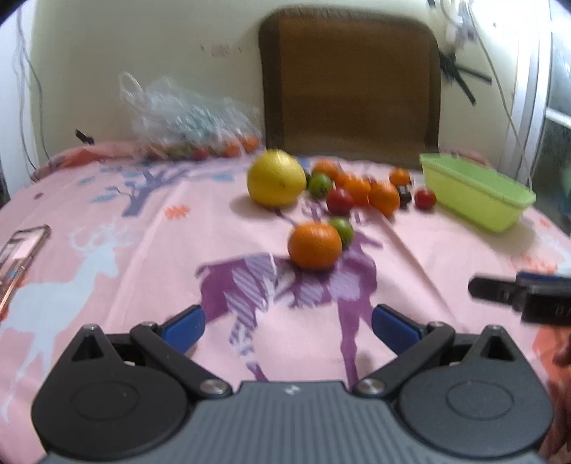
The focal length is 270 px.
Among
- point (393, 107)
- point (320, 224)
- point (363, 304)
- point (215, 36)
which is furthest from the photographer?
point (393, 107)

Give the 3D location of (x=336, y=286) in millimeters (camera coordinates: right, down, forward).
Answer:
(31, 29, 187)

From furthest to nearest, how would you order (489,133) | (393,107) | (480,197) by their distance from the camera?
(489,133) → (393,107) → (480,197)

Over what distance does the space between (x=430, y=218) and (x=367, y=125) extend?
29.4 centimetres

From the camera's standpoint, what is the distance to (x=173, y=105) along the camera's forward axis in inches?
15.74

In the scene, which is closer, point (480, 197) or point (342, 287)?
point (342, 287)

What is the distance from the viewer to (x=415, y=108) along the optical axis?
469 mm

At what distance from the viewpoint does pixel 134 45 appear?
1.188 feet

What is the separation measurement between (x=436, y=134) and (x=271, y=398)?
2.049 feet

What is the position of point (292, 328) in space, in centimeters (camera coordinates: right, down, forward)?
(0.0, 5.1, 15.7)

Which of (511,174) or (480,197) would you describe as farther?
(511,174)

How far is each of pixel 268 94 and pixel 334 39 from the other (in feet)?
0.571

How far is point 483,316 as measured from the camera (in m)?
0.164

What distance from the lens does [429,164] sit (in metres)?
0.309

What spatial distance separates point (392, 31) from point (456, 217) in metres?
0.398

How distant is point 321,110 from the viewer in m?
0.475

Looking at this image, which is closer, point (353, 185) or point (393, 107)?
point (353, 185)

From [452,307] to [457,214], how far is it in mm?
191

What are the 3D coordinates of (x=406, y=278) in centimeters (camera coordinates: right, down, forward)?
(8.8, 2.6, 19.3)

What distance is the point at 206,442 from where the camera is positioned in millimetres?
41

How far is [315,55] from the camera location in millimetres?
411

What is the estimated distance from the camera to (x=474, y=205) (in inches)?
10.76

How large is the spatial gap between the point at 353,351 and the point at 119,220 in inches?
10.27
